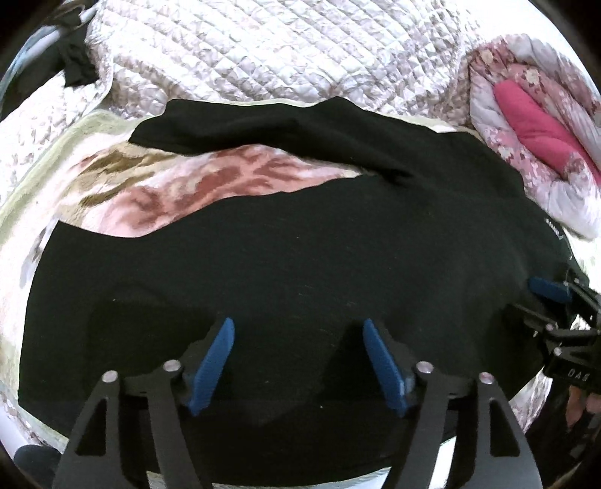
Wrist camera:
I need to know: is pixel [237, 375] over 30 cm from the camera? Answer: no
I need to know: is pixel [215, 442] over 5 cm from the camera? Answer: yes
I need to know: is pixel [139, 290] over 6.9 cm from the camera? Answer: yes
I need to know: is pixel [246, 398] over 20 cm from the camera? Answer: no
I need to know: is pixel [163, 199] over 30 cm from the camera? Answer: no
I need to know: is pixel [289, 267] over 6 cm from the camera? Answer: yes
